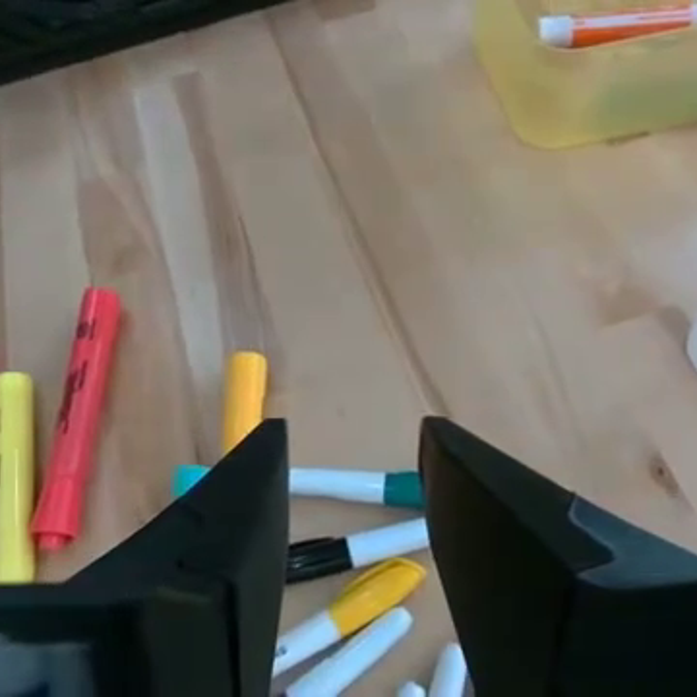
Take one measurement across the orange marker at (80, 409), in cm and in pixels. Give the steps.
Physical size ≈ 11.8 cm
Edge pixels: (50, 548), (107, 291)
Apparent size = √((107 - 50)² + (548 - 291)²) = 263 px
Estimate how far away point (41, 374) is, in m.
0.30
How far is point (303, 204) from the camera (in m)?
0.34
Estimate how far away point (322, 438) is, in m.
0.27
